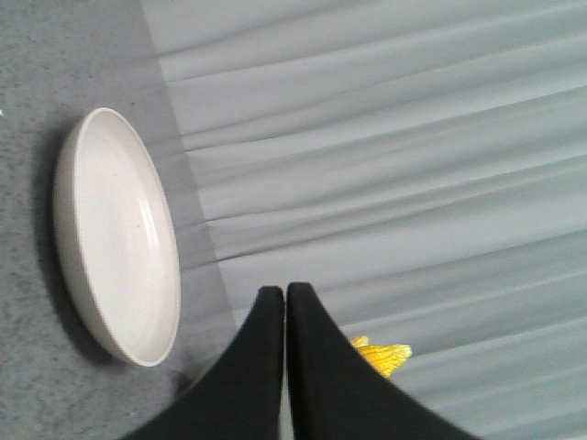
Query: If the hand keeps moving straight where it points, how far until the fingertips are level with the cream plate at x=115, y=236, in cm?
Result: That'd be 23.6 cm.
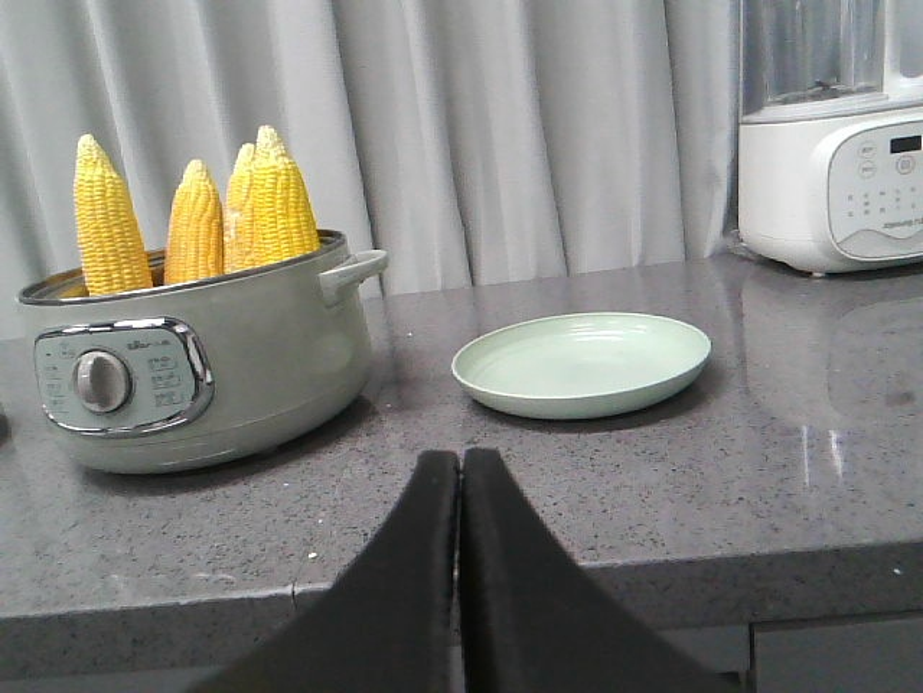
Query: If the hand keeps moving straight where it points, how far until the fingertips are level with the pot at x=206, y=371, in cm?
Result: That'd be 31.9 cm.
